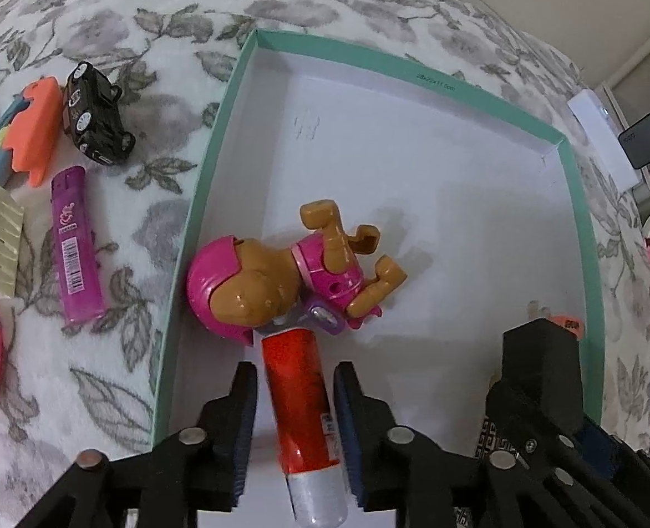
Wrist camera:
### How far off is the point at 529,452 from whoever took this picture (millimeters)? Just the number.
89

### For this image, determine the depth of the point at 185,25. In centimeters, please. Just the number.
18.6

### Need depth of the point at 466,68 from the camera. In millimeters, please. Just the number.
239

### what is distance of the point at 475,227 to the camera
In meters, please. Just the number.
0.183

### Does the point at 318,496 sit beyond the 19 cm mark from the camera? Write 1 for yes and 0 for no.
0

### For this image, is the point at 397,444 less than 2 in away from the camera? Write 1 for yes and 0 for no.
0

